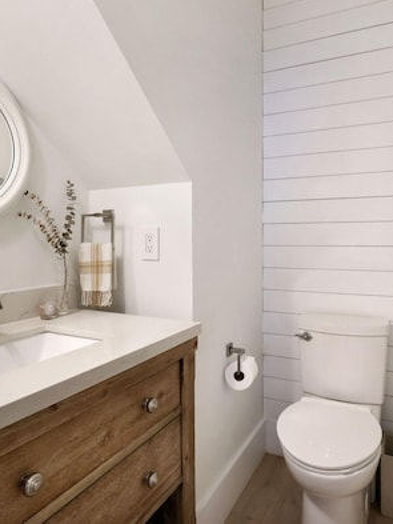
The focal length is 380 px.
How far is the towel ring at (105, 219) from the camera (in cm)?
157.8
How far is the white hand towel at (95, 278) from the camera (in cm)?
148.9
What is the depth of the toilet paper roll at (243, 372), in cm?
172.9
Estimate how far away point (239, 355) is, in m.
1.746
